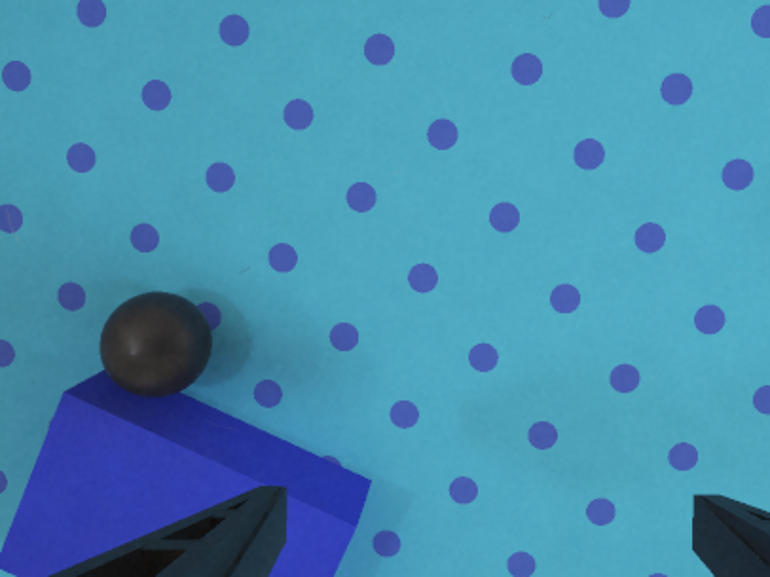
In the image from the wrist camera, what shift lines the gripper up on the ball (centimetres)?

Left by 7.8 cm; up by 2.5 cm.

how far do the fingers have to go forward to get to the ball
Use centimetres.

4.7 cm.

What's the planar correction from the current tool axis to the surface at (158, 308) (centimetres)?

Left by 7.9 cm; up by 3.3 cm.

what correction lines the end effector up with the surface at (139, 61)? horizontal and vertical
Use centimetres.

Left by 8.9 cm; up by 9.8 cm.

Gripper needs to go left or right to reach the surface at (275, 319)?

Left.

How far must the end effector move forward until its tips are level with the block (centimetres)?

5.0 cm.

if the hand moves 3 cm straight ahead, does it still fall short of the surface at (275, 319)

Yes.

